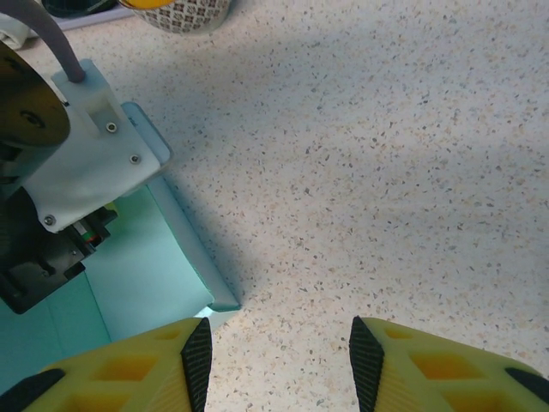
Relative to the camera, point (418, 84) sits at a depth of 9 inches.
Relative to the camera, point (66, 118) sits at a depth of 5 inches.
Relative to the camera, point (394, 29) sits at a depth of 10 inches.
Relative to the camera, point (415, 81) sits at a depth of 9 inches.
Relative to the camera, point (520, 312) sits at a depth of 7 inches.
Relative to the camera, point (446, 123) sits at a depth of 9 inches.
